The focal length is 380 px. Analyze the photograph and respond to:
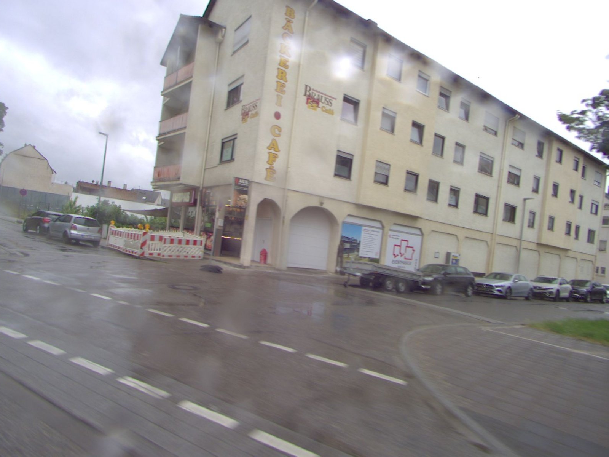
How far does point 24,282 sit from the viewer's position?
6.81 metres

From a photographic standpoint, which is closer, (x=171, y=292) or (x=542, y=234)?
(x=171, y=292)

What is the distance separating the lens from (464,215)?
25.9 m

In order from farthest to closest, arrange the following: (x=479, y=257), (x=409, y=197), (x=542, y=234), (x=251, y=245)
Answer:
(x=542, y=234) → (x=479, y=257) → (x=409, y=197) → (x=251, y=245)

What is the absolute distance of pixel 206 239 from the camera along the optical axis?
20.3 meters

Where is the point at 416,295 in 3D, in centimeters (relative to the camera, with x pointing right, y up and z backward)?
(456, -266, -1568)

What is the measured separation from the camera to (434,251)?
24348 mm

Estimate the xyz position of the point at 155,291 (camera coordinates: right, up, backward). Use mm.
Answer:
(-3147, -1277, -7731)

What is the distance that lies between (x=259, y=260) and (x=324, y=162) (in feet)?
18.7

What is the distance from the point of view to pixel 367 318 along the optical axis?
818cm

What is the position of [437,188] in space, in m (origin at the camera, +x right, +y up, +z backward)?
(8.37, 2.44, -24.37)

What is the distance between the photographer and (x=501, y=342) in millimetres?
7746

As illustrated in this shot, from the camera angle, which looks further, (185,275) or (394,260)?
(394,260)

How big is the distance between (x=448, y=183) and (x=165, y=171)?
17.8 meters

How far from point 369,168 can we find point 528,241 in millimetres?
19049

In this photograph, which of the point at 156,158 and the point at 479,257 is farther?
the point at 479,257

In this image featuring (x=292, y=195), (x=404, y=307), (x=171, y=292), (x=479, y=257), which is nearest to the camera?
(x=171, y=292)

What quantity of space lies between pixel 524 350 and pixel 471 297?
12.5 m

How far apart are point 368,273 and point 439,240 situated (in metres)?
11.1

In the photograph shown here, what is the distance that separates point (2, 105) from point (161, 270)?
1888 centimetres

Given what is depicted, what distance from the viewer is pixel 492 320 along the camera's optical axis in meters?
10.8

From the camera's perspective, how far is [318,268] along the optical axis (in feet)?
61.7

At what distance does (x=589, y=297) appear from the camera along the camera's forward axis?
27.7m
